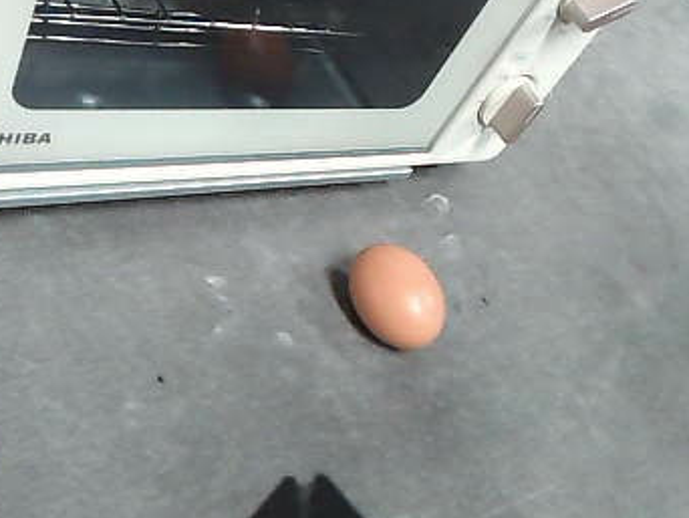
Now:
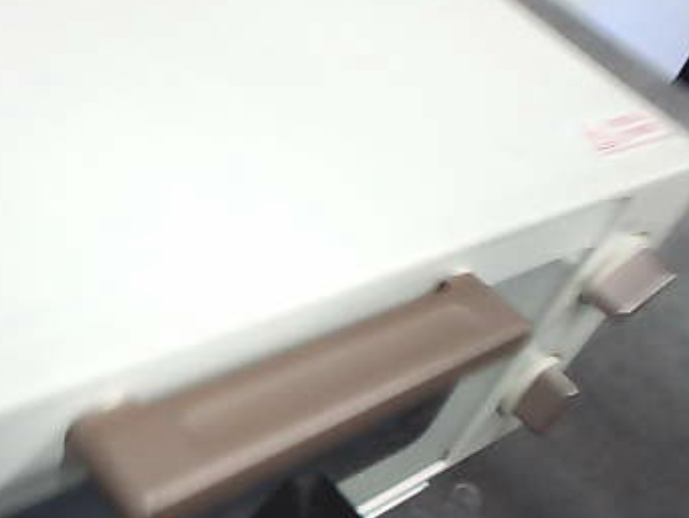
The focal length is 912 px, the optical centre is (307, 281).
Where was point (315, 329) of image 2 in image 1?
out of view
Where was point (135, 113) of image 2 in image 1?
out of view
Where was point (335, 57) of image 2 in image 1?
out of view
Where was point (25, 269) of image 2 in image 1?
out of view
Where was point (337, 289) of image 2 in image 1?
out of view
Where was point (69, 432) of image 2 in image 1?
out of view
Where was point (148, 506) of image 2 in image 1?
out of view
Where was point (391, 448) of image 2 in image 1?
[393, 100]
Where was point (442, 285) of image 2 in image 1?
out of view
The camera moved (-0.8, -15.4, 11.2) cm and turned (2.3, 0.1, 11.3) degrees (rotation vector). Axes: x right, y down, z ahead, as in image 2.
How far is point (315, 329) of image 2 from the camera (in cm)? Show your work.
Match in image 1: out of view, so can't triangulate
Estimated depth ≈ 24.1 cm
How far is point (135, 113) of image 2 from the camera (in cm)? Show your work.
Match in image 1: out of view, so can't triangulate
Estimated depth ≈ 26.8 cm
